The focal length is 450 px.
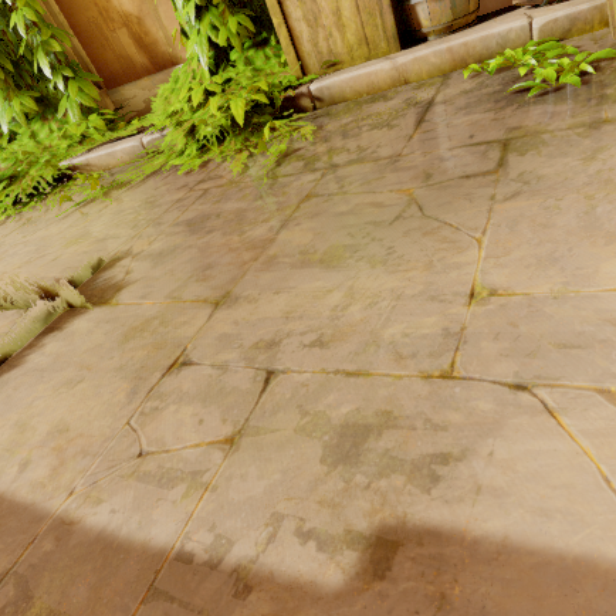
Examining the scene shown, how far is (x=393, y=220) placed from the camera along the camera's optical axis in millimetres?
1639

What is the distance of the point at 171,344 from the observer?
5.03ft

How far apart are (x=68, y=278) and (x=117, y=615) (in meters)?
1.65

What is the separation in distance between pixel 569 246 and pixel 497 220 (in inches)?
10.6

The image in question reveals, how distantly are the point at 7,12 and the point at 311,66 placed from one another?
2.95m

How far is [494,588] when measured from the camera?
26.2 inches

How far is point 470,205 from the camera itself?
1531mm

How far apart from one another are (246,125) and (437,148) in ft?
5.81

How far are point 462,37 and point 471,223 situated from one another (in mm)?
2037

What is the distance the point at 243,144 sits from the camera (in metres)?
3.24

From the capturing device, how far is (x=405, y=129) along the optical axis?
234cm

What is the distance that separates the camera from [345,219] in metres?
1.78

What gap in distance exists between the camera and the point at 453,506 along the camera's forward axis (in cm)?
78

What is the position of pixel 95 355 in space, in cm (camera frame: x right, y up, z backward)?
(-72, -16, -165)

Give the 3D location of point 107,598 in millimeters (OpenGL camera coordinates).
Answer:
(-375, -550, -913)

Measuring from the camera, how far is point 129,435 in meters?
1.26

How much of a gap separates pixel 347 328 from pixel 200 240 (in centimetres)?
111

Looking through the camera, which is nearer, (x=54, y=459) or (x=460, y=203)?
(x=54, y=459)

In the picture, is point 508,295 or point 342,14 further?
point 342,14

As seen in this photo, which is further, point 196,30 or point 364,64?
point 196,30

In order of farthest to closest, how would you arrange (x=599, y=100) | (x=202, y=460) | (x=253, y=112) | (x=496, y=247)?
(x=253, y=112) > (x=599, y=100) > (x=496, y=247) > (x=202, y=460)

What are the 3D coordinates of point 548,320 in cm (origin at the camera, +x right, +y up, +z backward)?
(57, -3, -101)

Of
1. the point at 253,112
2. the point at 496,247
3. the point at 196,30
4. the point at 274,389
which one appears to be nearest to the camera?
the point at 274,389
